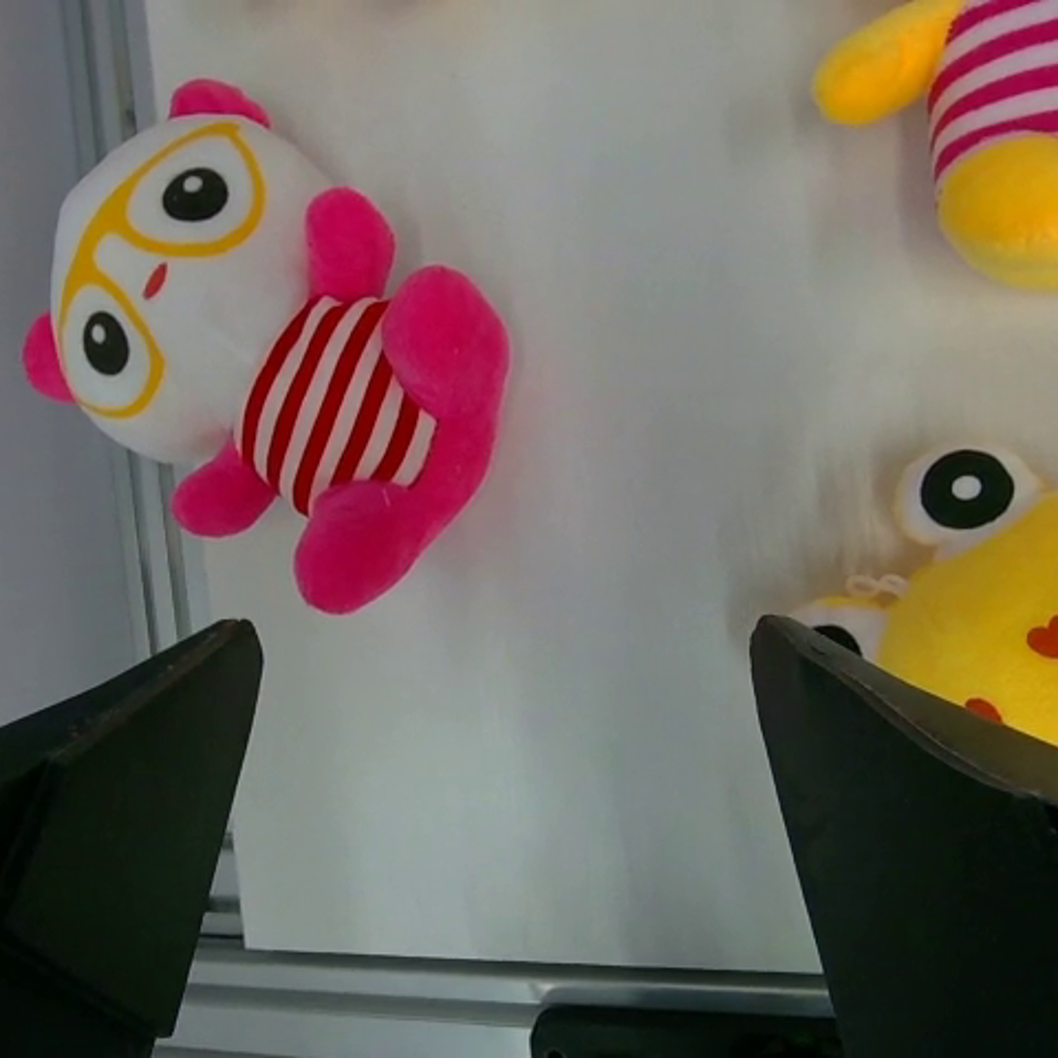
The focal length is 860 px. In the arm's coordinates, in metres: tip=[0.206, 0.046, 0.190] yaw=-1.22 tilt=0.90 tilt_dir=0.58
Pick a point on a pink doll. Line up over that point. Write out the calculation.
Pink doll: pixel (287, 375)
Spot straight below the gripper: (640, 581)
Error right in the image ≈ -0.102 m
Error up in the image ≈ 0.069 m
Image right, in the arm's axes = (cos(yaw), sin(yaw)) = (cos(-1.22), sin(-1.22)) = (0.344, -0.939)
Image up, in the arm's axes = (-sin(yaw), cos(yaw)) = (0.939, 0.344)
Move = error right × image right + error up × image up = -0.102 × (0.344, -0.939) + 0.069 × (0.939, 0.344) = (0.030, 0.120) m
New position = tip + move = (0.206, 0.046) + (0.030, 0.120) = (0.236, 0.166) m
Length of the move = √(0.030² + 0.120²) = 0.124 m
Already lined up (within 0.02 m)? 0.124 ≥ 0.02, so no
